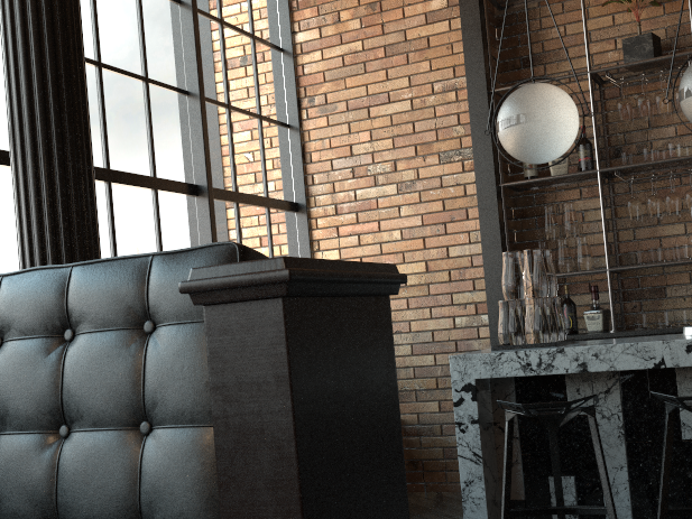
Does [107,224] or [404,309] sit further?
[404,309]

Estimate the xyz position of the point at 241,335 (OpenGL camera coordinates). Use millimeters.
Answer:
(-156, -114, -1480)

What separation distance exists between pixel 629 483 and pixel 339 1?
12.3 feet

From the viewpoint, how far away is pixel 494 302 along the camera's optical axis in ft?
19.7

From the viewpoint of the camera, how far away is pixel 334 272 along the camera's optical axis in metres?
1.56

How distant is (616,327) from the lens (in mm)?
5775

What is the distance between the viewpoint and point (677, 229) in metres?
6.00

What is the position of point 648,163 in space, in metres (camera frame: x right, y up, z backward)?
(1.68, 0.53, -5.73)

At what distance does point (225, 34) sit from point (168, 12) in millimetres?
611

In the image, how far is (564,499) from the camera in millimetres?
4095

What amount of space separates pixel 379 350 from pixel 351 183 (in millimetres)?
4685

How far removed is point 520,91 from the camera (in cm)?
426

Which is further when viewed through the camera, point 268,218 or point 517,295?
point 268,218

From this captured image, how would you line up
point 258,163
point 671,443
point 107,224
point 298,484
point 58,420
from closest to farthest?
point 298,484 → point 58,420 → point 671,443 → point 107,224 → point 258,163

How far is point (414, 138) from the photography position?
625 centimetres

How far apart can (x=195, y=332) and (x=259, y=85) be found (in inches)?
189

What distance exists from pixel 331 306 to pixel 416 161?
15.5 feet

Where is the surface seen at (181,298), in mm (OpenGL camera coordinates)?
(-278, -66, -1662)

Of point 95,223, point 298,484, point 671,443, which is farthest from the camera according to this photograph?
point 671,443

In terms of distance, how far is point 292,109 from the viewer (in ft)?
21.5

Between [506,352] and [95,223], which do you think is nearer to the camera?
[95,223]

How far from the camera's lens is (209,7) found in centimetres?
579

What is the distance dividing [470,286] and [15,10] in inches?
160
